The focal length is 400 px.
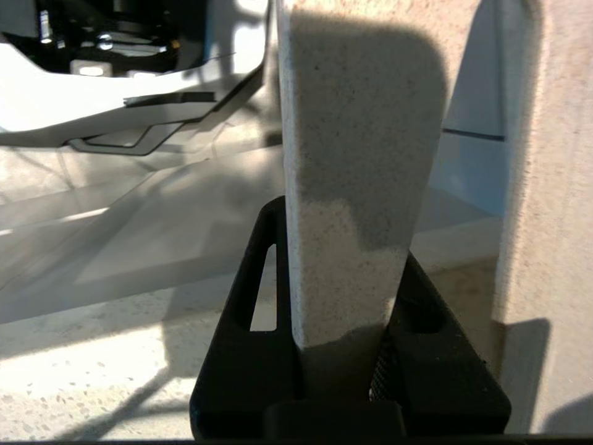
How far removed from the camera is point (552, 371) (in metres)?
0.192

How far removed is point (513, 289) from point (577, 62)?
91 millimetres

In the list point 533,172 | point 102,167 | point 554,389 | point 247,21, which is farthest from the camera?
point 102,167

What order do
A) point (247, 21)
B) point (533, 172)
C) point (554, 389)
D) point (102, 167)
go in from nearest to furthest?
1. point (533, 172)
2. point (554, 389)
3. point (247, 21)
4. point (102, 167)

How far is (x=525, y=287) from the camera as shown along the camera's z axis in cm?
17.4

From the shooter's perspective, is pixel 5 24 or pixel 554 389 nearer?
pixel 554 389

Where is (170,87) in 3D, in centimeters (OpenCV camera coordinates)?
(-21.9, -23.3, 67.9)

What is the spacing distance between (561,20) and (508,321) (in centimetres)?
11.9

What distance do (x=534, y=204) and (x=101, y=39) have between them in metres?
0.806

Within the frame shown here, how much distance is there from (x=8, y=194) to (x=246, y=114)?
24.07 inches

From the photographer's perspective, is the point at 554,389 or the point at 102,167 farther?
the point at 102,167

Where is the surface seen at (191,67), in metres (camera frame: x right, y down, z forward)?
(-0.183, -0.270, 0.685)

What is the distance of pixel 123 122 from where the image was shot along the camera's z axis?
0.694m

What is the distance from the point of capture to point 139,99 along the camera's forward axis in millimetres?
675

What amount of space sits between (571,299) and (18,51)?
804mm

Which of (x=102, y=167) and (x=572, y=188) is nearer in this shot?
(x=572, y=188)

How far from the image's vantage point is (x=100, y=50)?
2.418ft

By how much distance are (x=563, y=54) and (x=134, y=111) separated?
668 millimetres

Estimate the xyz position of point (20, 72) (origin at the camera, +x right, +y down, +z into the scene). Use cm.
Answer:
(-46.2, -25.1, 64.4)

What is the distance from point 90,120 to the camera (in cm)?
68.2

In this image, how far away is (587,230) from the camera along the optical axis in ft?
0.554

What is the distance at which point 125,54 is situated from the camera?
750 millimetres

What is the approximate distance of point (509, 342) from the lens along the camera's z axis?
7.13 inches
